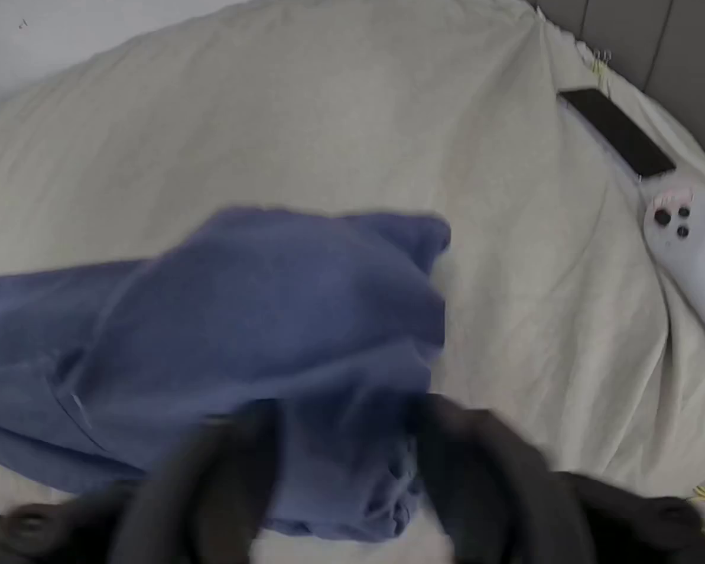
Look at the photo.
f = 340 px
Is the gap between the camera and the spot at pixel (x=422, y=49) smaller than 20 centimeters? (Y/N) N
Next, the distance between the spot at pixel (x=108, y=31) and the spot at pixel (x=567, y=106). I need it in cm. 134.3 centimeters
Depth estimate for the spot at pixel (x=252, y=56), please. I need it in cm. 39.9 centimeters
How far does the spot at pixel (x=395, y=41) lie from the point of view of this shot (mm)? 375 millimeters
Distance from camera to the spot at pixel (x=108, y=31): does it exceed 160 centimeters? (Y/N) N
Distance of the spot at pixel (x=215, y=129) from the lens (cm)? 30.2 centimeters
